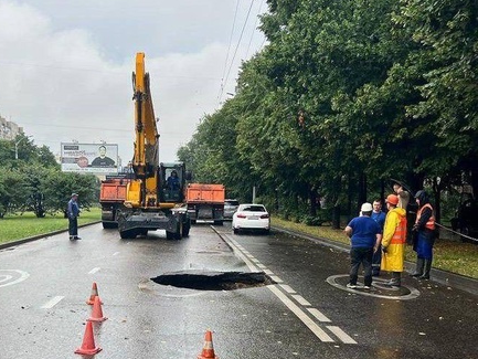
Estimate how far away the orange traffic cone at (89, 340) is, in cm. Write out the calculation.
Endpoints: (88, 320), (88, 356)
Real size ~ 37.4 cm
Apparent size = 356 - 320 = 36 px
Focal length ~ 550 px
Depth = focal length * real size / apparent size = 550 * 37.4 / 36 = 571.4 cm
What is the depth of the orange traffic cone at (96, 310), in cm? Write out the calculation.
Endpoints: (98, 296), (93, 321)
Real size ~ 35.9 cm
Apparent size = sqrt((98 - 93)**2 + (321 - 296)**2) = 25 px
Depth = focal length * real size / apparent size = 550 * 35.9 / 25 = 789.8 cm
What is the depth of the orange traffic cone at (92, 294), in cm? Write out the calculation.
Endpoints: (96, 282), (88, 305)
Real size ~ 36.7 cm
Apparent size = sqrt((96 - 88)**2 + (305 - 282)**2) = 24 px
Depth = focal length * real size / apparent size = 550 * 36.7 / 24 = 841.0 cm
